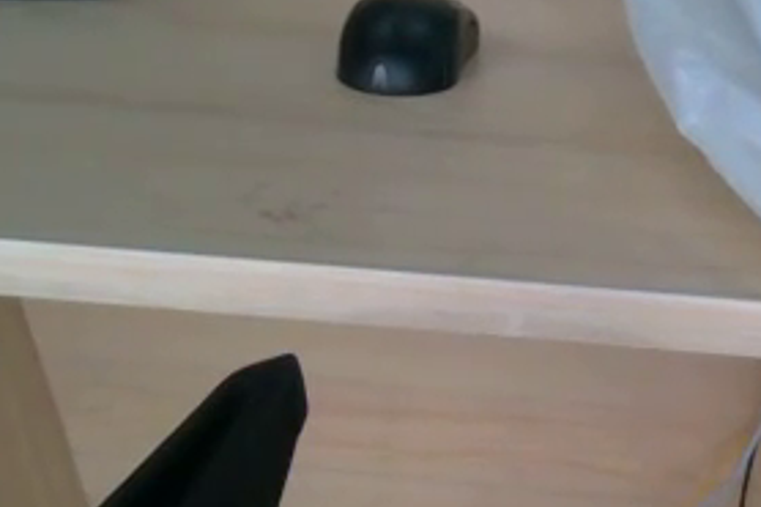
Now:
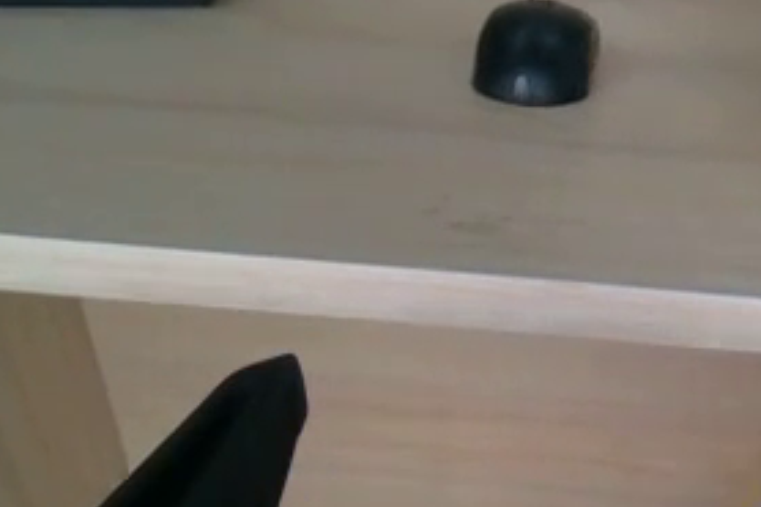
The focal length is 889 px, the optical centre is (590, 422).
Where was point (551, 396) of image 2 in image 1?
[492, 393]
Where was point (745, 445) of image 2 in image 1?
[688, 442]
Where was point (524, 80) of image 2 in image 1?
[383, 70]
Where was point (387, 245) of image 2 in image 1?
[192, 233]
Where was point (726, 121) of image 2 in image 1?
[593, 112]
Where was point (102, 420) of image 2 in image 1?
[47, 419]
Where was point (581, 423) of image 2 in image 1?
[523, 420]
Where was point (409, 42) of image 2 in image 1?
[292, 34]
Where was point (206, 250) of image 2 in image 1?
[3, 238]
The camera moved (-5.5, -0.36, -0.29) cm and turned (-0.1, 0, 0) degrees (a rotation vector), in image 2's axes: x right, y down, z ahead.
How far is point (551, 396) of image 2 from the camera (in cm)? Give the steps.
Match in image 1: (492, 393)
Lens distortion: small
Corrected for the turn = (492, 393) rotated by (0.1, 0, 0) degrees = (492, 391)
Parallax in x = 492 - 551 = -59 px
Pixels from centre = 492 - 590 = -98 px
Depth = (focal length × move right - pixels from centre × move ahead) / parallax = (889 × (-5.5) - (-98) × (-0.29)) / (-59) = (-4889.5 - 28.42) / (-59) = -4917.92 / (-59) = 83.4 cm
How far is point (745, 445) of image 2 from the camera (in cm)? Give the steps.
Match in image 1: (688, 442)
Lens distortion: small
Corrected for the turn = (688, 442) rotated by (0.1, 0, 0) degrees = (688, 440)
Parallax in x = 688 - 745 = -57 px
Pixels from centre = 688 - 590 = 98 px
Depth = (focal length × move right - pixels from centre × move ahead) / parallax = (889 × (-5.5) - 98 × (-0.29)) / (-57) = (-4889.5 - (-28.42)) / (-57) = -4861.08 / (-57) = 85.3 cm
